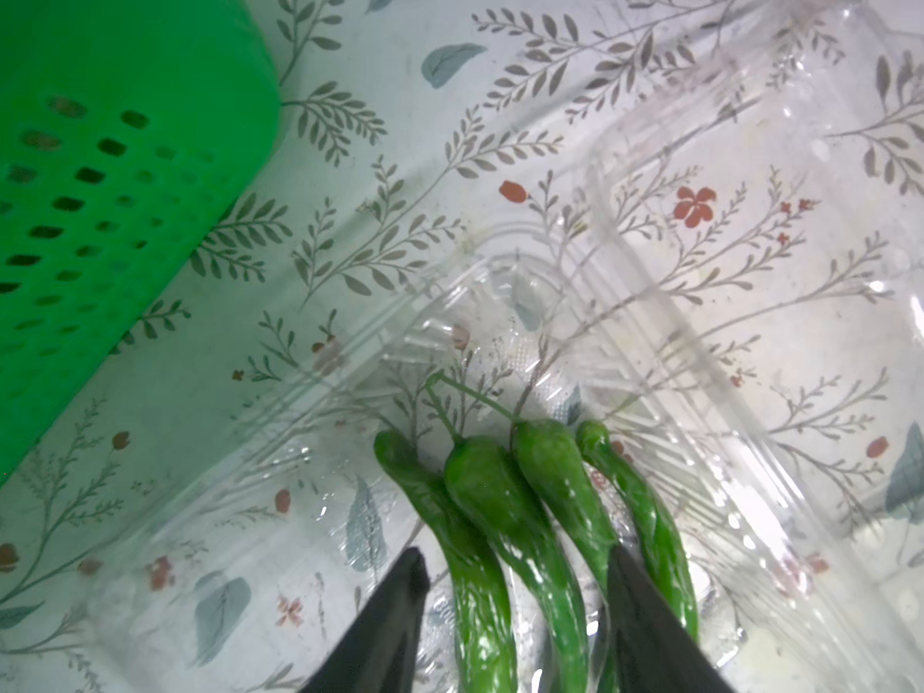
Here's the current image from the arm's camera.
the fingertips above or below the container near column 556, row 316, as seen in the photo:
below
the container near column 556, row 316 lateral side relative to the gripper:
right
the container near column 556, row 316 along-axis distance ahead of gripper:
65 millimeters
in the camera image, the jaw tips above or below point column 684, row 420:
below
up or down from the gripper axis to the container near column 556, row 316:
up
